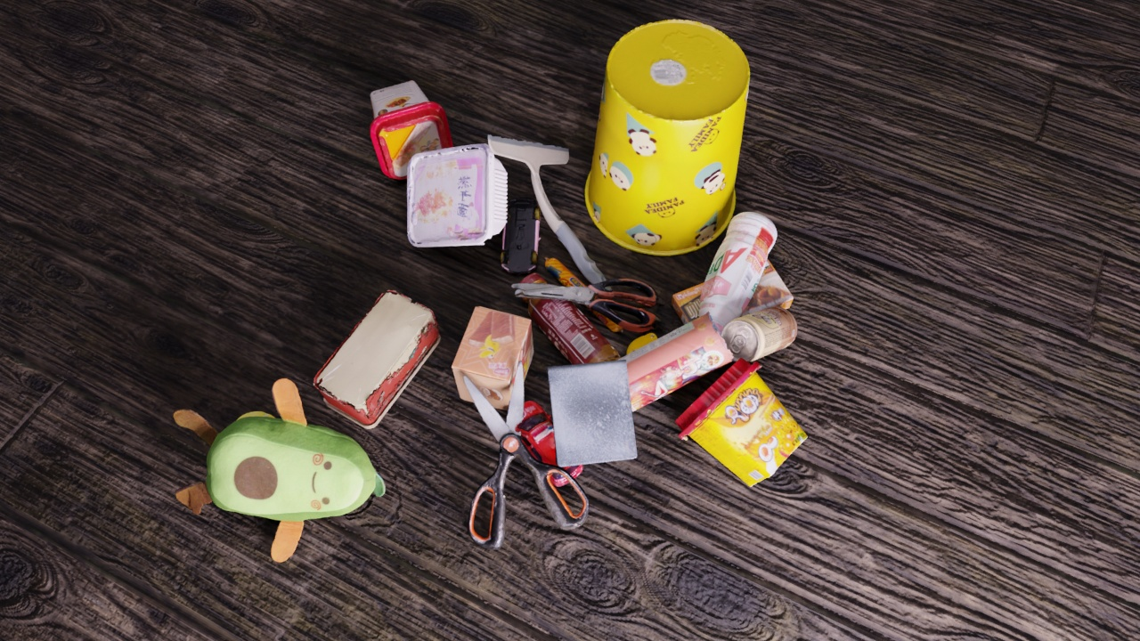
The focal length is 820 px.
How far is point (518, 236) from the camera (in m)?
1.175
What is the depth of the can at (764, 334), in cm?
106.5
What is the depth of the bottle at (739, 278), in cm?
110.4
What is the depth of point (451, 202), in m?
1.131
